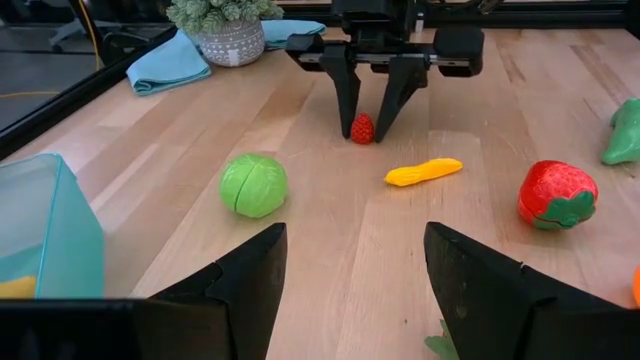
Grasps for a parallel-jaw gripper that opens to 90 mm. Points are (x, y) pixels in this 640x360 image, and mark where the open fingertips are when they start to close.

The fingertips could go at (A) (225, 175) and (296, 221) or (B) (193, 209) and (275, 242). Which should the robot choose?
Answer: A

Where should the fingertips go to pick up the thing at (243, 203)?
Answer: [[210, 211], [302, 184]]

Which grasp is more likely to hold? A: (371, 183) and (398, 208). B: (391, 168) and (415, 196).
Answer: B

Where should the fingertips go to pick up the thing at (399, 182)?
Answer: [[413, 163], [434, 188]]

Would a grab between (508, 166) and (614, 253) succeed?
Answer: Yes

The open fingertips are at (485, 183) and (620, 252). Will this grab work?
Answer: Yes

